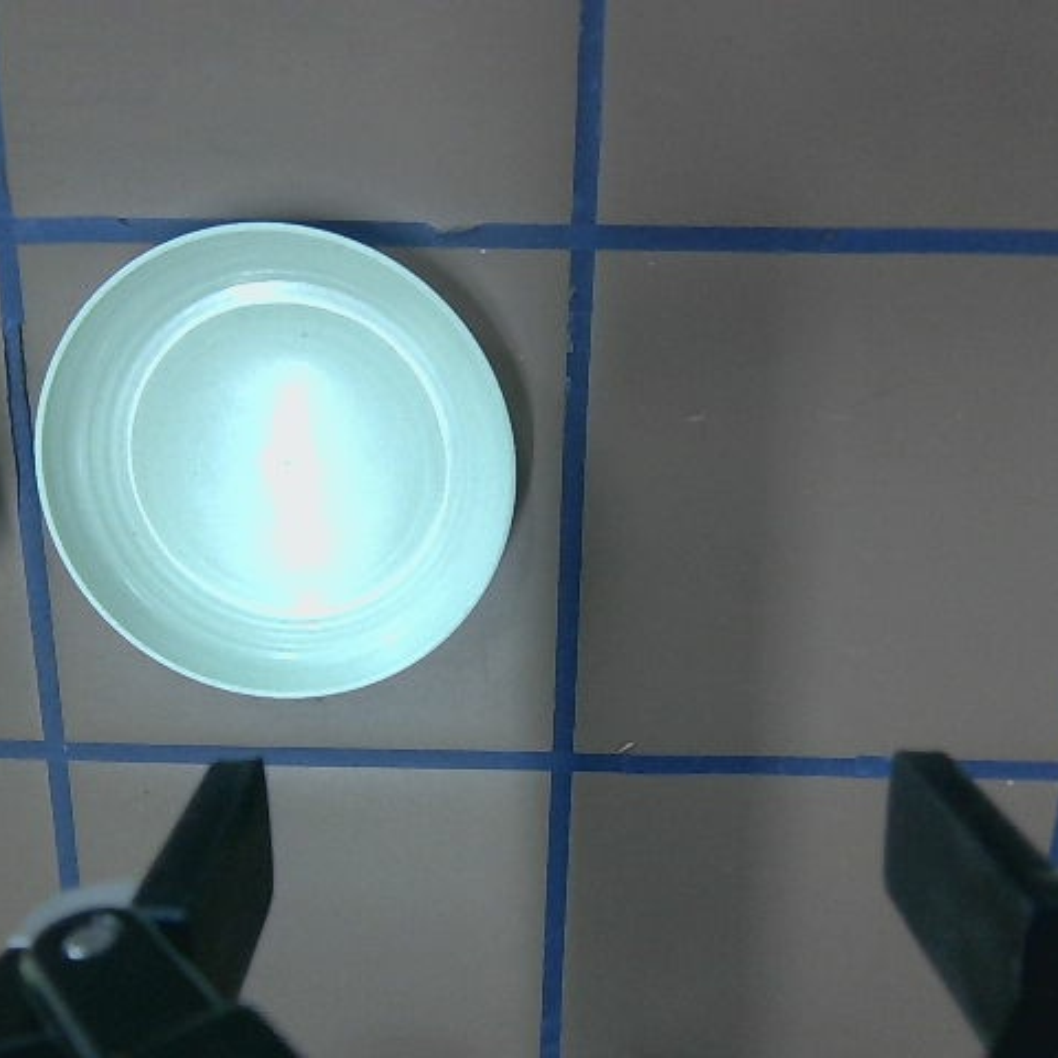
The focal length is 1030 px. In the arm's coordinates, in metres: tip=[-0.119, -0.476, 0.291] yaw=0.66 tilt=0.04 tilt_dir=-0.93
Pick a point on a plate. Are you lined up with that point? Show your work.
Plate: at (276, 441)
Going straight down, the gripper lands at: (545, 448)
Offset right in the image: about -0.113 m
Offset up in the image: about 0.006 m
Image right, in the arm's axes = (cos(yaw), sin(yaw)) = (cos(0.66), sin(0.66)) = (0.790, 0.613)
Image up, in the arm's axes = (-sin(yaw), cos(yaw)) = (-0.613, 0.790)
Move = offset right * image right + offset up * image up = -0.113 * (0.790, 0.613) + 0.006 * (-0.613, 0.790) = (-0.093, -0.065) m
Goal = tip + move = (-0.119, -0.476) + (-0.093, -0.065) = (-0.212, -0.541) m
Length of the move = sqrt((-0.093)^2 + (-0.065)^2) = 0.113 m
Lined up (within 0.02 m)? 0.113 >= 0.02, so no
